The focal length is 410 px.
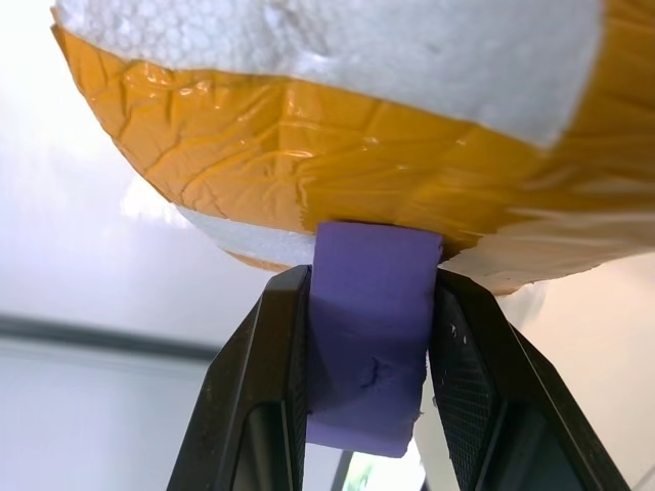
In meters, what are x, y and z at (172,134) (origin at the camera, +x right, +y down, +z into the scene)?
(-0.026, -0.019, 0.067)

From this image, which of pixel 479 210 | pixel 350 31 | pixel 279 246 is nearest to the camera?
pixel 350 31

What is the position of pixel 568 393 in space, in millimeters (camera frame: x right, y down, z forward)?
(37, 23, 62)

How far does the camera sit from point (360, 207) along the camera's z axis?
73mm

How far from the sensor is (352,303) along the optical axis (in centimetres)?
8.0

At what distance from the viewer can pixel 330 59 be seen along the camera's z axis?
52mm

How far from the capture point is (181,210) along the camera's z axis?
0.09m

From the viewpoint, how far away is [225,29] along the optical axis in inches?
2.09

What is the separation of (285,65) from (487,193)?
3.7 centimetres

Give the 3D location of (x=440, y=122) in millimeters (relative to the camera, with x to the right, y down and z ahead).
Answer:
(15, -17, 54)

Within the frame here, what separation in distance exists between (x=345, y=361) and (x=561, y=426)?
39 mm

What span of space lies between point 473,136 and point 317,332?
0.155ft

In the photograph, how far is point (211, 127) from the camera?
64 mm

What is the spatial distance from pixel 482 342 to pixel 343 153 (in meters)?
0.04

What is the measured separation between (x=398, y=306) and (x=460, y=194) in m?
0.03

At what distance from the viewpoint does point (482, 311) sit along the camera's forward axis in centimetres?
7.4

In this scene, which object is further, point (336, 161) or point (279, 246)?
point (279, 246)

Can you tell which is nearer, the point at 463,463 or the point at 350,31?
the point at 350,31

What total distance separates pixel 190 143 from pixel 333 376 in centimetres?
5.3

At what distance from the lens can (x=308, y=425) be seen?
0.287 ft

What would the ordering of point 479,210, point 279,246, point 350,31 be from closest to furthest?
point 350,31
point 479,210
point 279,246

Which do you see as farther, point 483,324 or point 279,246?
point 279,246

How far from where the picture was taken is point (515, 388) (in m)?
0.06
